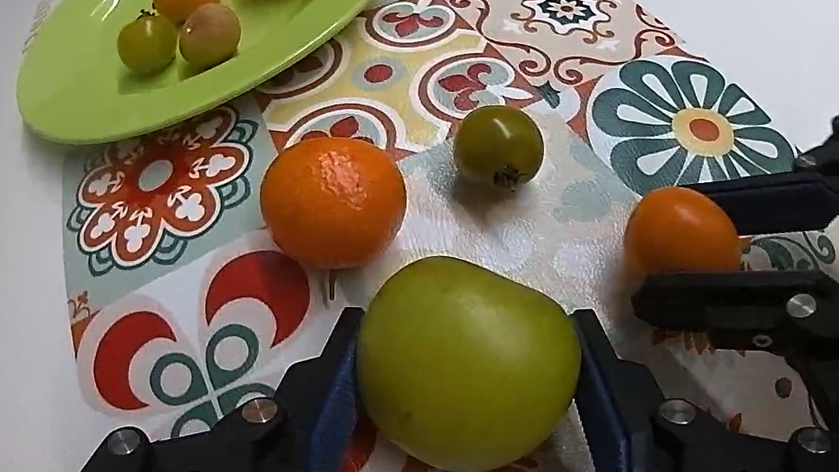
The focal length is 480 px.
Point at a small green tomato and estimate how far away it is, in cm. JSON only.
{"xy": [499, 145], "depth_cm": 14.1}
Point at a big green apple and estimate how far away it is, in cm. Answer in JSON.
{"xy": [470, 364], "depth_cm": 8.5}
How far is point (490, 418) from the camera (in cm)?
8.6
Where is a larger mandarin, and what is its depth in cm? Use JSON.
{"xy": [333, 203], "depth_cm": 11.7}
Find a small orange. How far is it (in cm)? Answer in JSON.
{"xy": [682, 234], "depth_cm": 11.6}
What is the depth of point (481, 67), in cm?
19.2
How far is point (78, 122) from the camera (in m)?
0.150
